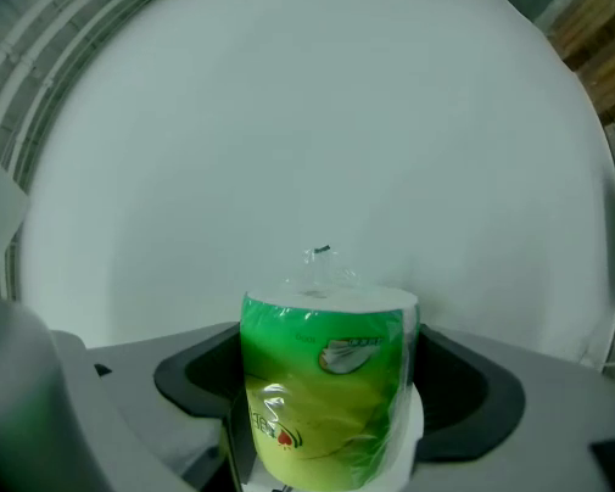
Q: Find the distance between the roll seen at 325,397 and the camera. Measure in cm. Digits only.
A: 6.6
Q: Let me check the distance from the roll seen at 325,397 to the spot at 448,284. Measure in cm. Digits only.
A: 16.3
Q: Find the distance between the spot at 395,128 and the camera. Measure in cm. Digits only.
A: 16.2
Q: How far back from the lens is the spot at 270,144, in cm? Digits only.
A: 17.8
Q: Checking: how far is the spot at 451,323 from my camera right now, in cm? Digits only.
A: 15.2
Q: what is distance of the spot at 369,245 to the camera
Measure in cm. Digits only.
A: 16.5
Q: depth from camera for the spot at 411,96
Measure in cm. Digits only.
A: 16.0
Q: Quick one: depth of the spot at 412,263, in cm? Digits only.
A: 16.0
